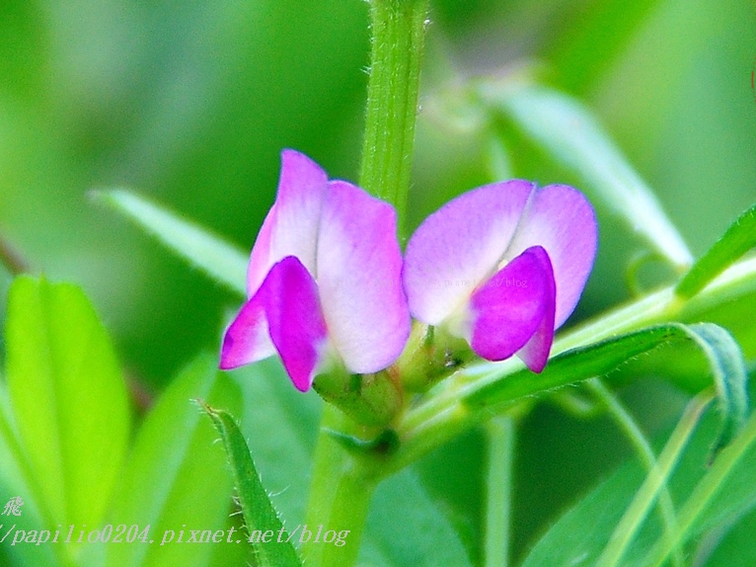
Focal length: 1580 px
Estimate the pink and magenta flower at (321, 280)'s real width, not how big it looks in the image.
Close to 1.1 cm.
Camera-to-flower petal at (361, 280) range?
8.3 cm or so.
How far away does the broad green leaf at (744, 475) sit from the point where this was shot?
Depth: 9.6 cm.
